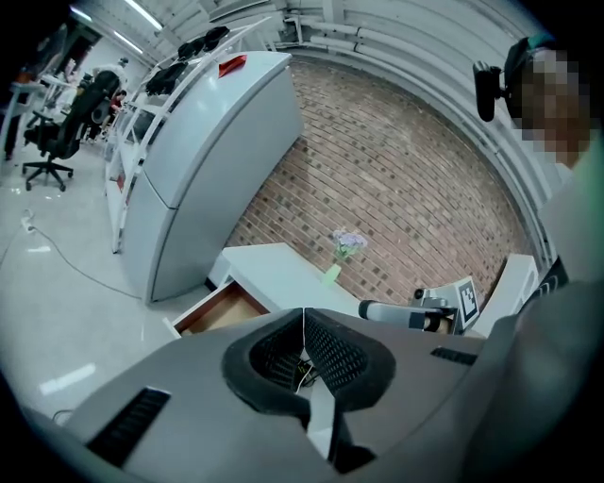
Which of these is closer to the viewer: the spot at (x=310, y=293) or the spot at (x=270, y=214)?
the spot at (x=310, y=293)
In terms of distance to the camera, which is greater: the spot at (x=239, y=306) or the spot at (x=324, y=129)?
the spot at (x=324, y=129)
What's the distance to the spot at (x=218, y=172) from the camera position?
roughly 0.597 m
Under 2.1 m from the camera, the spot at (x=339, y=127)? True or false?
true
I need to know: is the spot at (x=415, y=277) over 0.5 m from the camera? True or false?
true
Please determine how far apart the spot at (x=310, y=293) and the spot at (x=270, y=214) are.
roughly 0.695 m
